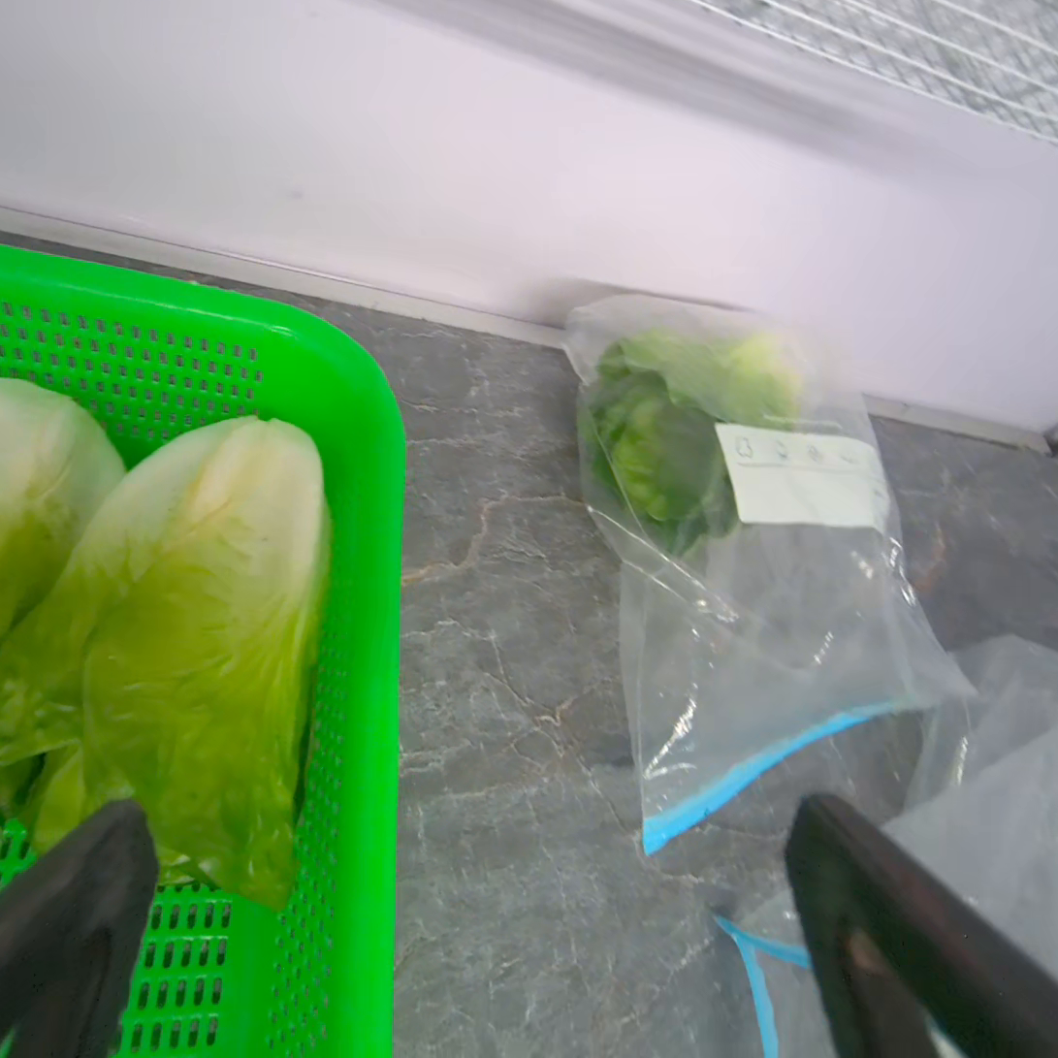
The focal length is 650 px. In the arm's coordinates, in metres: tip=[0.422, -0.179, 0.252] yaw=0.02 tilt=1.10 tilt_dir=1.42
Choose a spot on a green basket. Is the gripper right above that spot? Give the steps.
Green basket: at (374, 599)
Going straight down, the gripper lands at: (298, 904)
Offset right in the picture ≈ 0.011 m
Offset up in the picture ≈ 0.093 m
Picture right, in the arm's axes = (cos(yaw), sin(yaw)) = (cos(0.02), sin(0.02)) = (1.000, 0.020)
Picture up, in the arm's axes = (-sin(yaw), cos(yaw)) = (-0.020, 1.000)
Move = offset right * picture right + offset up * picture up = 0.011 * (1.000, 0.020) + 0.093 * (-0.020, 1.000) = (0.009, 0.093) m
New position = tip + move = (0.422, -0.179) + (0.009, 0.093) = (0.431, -0.086) m
Length of the move = sqrt(0.009^2 + 0.093^2) = 0.093 m
Lined up (within 0.02 m)? 0.093 >= 0.02, so no
